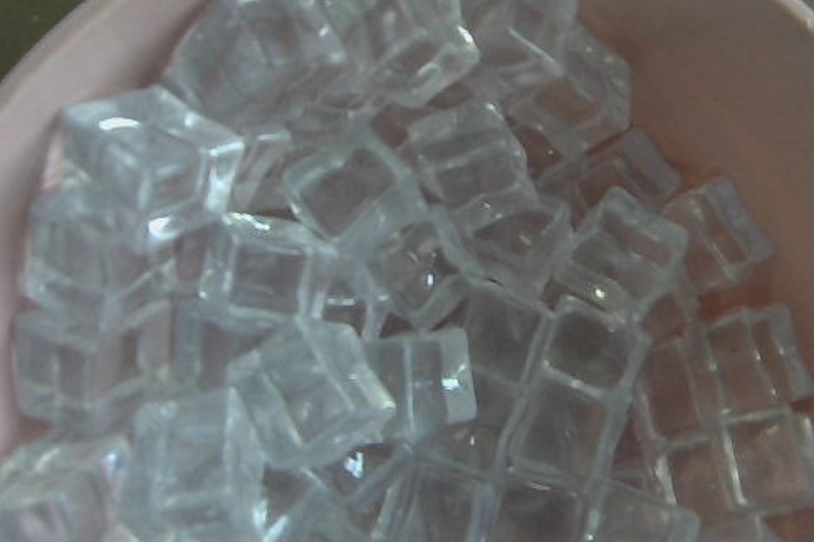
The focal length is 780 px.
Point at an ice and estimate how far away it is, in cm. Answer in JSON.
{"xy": [165, 161], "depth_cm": 13.9}
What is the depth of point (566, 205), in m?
0.19
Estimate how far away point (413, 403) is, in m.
0.18
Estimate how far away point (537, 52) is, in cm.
16.2
